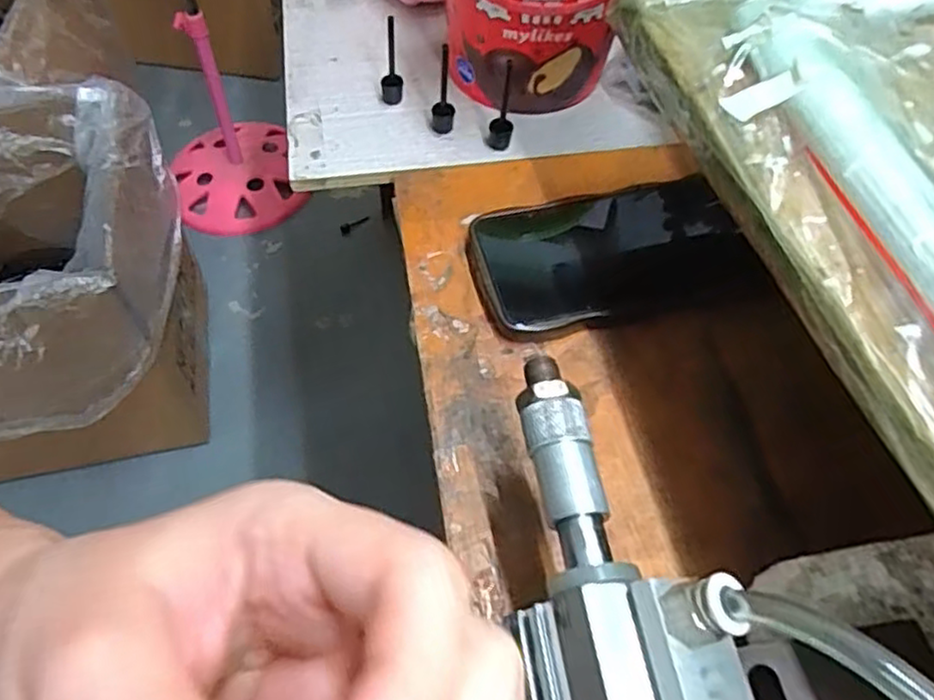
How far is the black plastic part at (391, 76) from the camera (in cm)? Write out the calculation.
Endpoints: (391, 15), (391, 106)
Physical size ≈ 5.9 cm
Size in the image = 106 - 15 = 91 px
Focal length ≈ 690 px
Distance = focal length × physical size / size in the image = 690 × 5.9 / 91 = 44.7 cm
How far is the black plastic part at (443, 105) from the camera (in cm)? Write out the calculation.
Endpoints: (447, 44), (436, 134)
Physical size ≈ 5.6 cm
Size in the image = √((447 - 436)² + (134 - 44)²) = 91 px
Distance = focal length × physical size / size in the image = 690 × 5.6 / 91 = 42.5 cm
